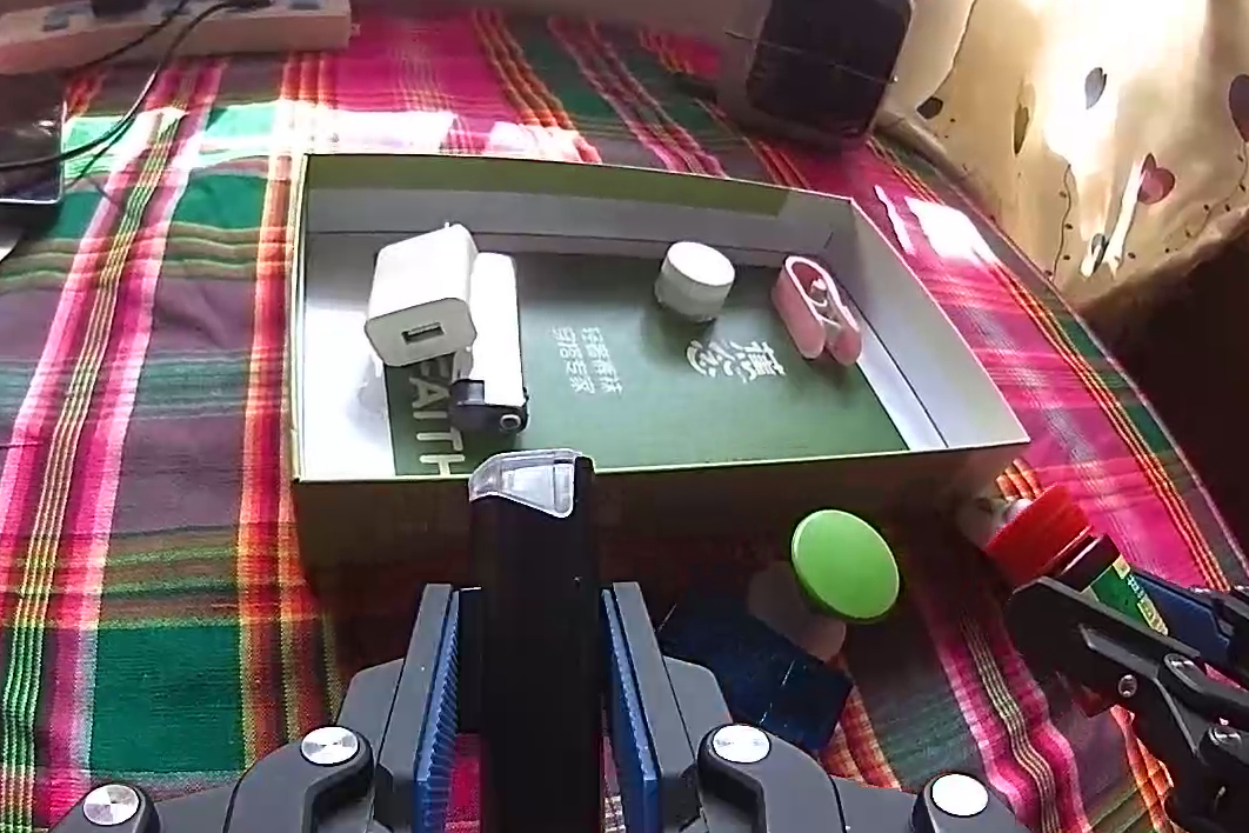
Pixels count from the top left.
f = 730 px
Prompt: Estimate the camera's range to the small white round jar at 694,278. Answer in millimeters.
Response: The camera is 258mm from the small white round jar at 694,278.

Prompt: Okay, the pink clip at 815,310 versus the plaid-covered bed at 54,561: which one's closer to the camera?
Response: The plaid-covered bed is nearer.

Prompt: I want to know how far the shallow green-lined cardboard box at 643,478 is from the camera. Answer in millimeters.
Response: Around 170mm.

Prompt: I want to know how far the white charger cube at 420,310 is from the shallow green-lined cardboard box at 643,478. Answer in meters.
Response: That's roughly 0.084m.

